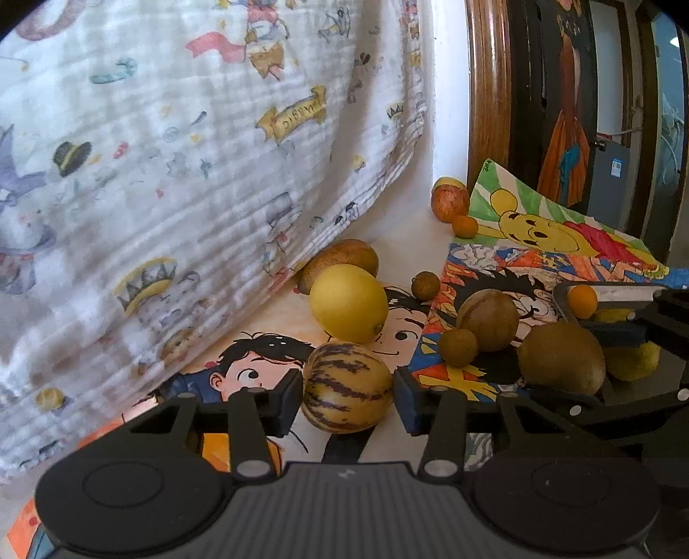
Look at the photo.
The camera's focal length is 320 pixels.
- How much depth separates the surface at (257, 456) from the surface at (588, 161) in m? Roughly is fine.
= 0.91
- Tell me the distance between the camera and the surface at (224, 311). I need it in m. Roughly is fine.
= 0.19
- How far away from the viewer does the surface at (455, 352) sit in m? Roughly is fine.
= 0.21
- From where this photo was taken, how far away is the surface at (318, 216) in m? Roughly is fine.
= 0.27
- What's the camera depth reading for the surface at (241, 57) in m? Roughly is fine.
= 0.13
- camera to the surface at (186, 169) distance pls
I need it in m. Roughly is fine.
= 0.14
- Length of the straight line joining the surface at (186, 169) and the surface at (257, 456) in m? Roughly is fine.
= 0.14
